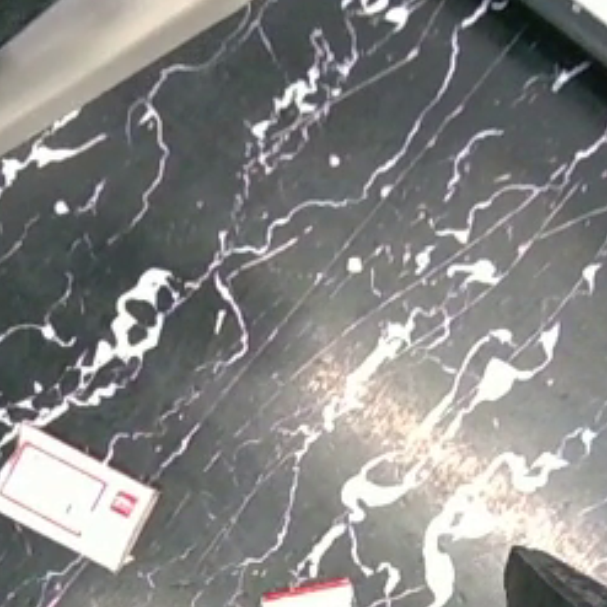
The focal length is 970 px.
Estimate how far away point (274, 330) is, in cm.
43.0
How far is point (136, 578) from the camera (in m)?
0.425
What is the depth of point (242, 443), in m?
0.426
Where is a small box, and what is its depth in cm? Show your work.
Location: (55, 490)
Edge pixels: (5, 463), (138, 533)
Size in pixels = sqrt((138 - 5)^2 + (533 - 463)^2) = 150 px
True size ≈ 6.6 cm
Distance from the camera = focal length * true size / size in pixels = 970 * 6.6 / 150 = 42.7 cm
